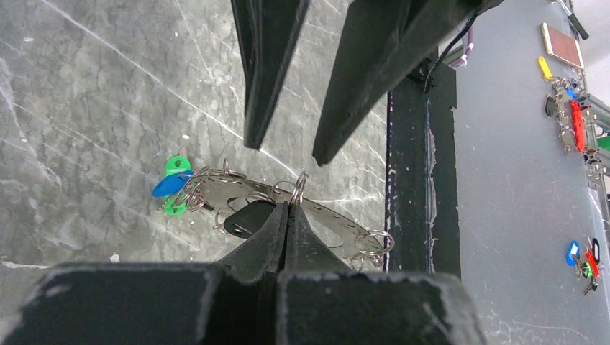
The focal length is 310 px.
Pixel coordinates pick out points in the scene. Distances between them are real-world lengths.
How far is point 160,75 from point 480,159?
0.432 m

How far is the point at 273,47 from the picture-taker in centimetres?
9.7

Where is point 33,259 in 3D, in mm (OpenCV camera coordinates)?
(-183, 58, 208)

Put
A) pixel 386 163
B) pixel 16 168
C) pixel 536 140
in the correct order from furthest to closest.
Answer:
1. pixel 536 140
2. pixel 386 163
3. pixel 16 168

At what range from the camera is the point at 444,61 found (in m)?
0.463

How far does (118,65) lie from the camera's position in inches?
10.11

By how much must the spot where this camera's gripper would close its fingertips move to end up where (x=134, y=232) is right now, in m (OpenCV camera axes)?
(-0.125, 0.027, 0.089)

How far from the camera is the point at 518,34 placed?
595 mm

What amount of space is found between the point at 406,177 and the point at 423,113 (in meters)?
0.099

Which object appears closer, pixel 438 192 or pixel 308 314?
pixel 308 314

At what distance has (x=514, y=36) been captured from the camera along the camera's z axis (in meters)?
0.587

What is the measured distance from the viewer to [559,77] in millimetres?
617

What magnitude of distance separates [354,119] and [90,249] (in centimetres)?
21.7

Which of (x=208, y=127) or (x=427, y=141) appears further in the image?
(x=427, y=141)

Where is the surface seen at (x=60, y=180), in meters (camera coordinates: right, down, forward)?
(-0.177, 0.005, 0.223)

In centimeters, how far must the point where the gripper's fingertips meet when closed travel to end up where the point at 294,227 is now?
3.9

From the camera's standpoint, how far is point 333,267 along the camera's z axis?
78mm

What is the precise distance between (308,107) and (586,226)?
0.582m

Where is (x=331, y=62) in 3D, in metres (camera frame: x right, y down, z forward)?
(0.032, -0.132, 0.364)

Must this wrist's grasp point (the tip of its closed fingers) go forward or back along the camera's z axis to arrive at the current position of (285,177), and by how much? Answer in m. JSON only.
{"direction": "forward", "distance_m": 0.157}

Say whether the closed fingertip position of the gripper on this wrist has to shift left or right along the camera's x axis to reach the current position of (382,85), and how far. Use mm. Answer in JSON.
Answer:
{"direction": "right", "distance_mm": 33}

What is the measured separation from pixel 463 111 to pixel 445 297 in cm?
49.2

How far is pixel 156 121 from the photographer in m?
0.262

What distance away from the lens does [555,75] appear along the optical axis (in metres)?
0.631

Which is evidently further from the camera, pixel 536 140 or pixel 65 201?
pixel 536 140

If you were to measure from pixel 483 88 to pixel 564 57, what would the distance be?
0.329 metres

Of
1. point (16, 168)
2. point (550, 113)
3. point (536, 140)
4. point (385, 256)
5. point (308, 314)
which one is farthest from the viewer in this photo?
point (550, 113)
